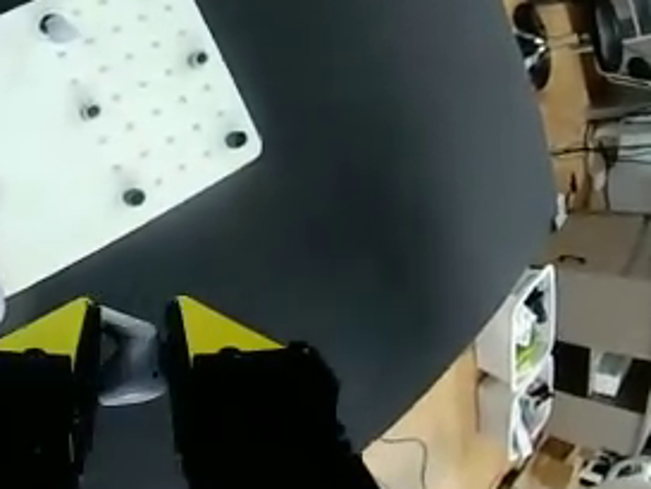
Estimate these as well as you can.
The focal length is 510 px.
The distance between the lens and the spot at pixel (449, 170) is 0.485 m.
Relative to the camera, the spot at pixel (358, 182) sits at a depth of 0.414 m.
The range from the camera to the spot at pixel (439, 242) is 0.491 m.
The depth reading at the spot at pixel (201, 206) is 0.333 m.
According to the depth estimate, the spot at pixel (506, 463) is 2.200 m from the camera.
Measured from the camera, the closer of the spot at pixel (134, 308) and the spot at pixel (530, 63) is the spot at pixel (134, 308).
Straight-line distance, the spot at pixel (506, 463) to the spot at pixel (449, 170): 2.226 m.
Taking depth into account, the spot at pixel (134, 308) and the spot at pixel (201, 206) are 0.083 m apart.
